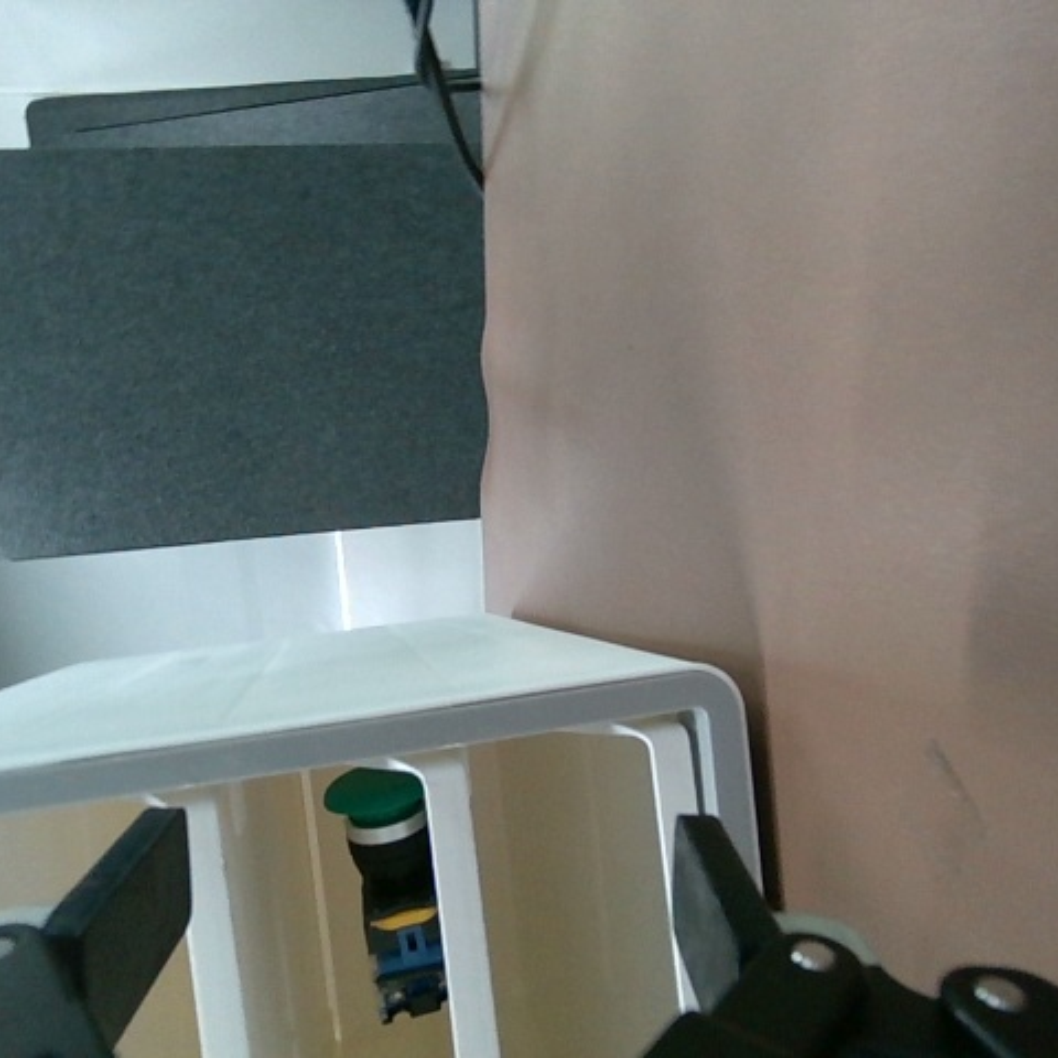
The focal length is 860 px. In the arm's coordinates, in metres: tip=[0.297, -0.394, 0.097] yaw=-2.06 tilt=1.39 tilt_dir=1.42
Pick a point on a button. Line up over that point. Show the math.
Button: pixel (375, 807)
Going straight down, the gripper lands at: (909, 781)
Gap right in the image ≈ -0.092 m
Gap up in the image ≈ -0.066 m
Image right, in the arm's axes = (cos(yaw), sin(yaw)) = (cos(-2.06), sin(-2.06)) = (-0.470, -0.883)
Image up, in the arm's axes = (-sin(yaw), cos(yaw)) = (0.883, -0.470)
Move = gap right × image right + gap up × image up = -0.092 × (-0.470, -0.883) + (-0.066) × (0.883, -0.470) = (-0.015, 0.112) m
Goal = tip + move = (0.297, -0.394) + (-0.015, 0.112) = (0.282, -0.282) m
Distance to move = √((-0.015)² + 0.112²) = 0.113 m
Lined up to begin with (within 0.02 m)? 0.113 ≥ 0.02, so no
